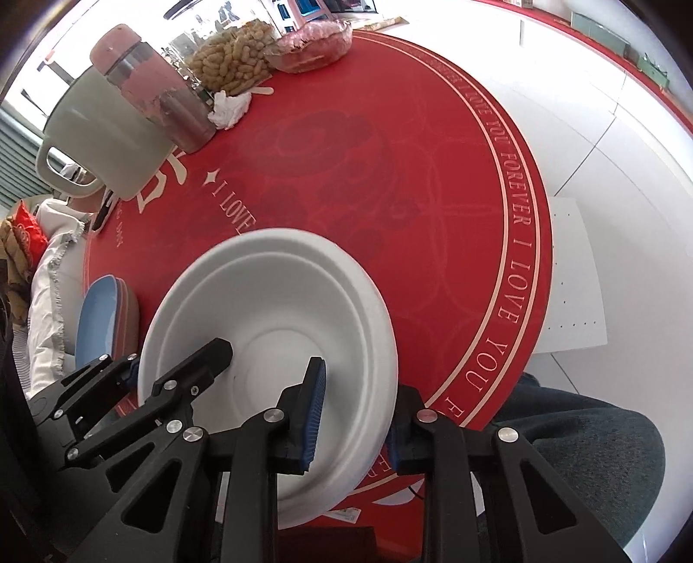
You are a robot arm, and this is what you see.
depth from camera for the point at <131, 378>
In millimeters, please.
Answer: about 105 millimeters
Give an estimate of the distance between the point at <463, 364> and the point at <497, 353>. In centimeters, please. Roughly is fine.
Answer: about 2 centimeters
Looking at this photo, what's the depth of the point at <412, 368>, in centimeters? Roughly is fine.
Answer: about 14 centimeters
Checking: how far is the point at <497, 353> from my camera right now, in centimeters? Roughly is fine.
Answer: about 13 centimeters
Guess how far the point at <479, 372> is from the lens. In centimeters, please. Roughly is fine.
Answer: about 13 centimeters
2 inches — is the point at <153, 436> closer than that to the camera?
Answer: nope
